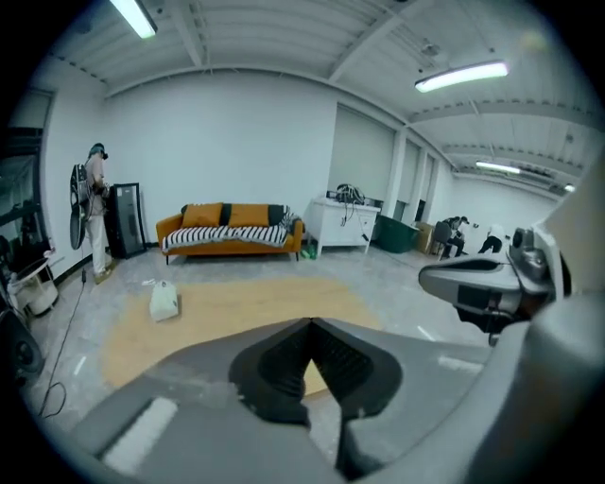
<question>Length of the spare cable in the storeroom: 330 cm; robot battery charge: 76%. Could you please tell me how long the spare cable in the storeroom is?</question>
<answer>The spare cable in the storeroom is 330 cm long.</answer>
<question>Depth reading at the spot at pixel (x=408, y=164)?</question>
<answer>Close to 2.52 meters.</answer>
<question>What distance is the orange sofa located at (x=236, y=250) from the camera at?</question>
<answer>Depth: 1.50 meters.</answer>
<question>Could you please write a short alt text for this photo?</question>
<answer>A wide-angle view past a robot gripper of a bright room with a sofa, a white cabinet and a few people.</answer>
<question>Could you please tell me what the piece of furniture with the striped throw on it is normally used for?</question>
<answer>Sitting or lounging on</answer>
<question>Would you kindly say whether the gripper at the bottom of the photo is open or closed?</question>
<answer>Closed, or very nearly so</answer>
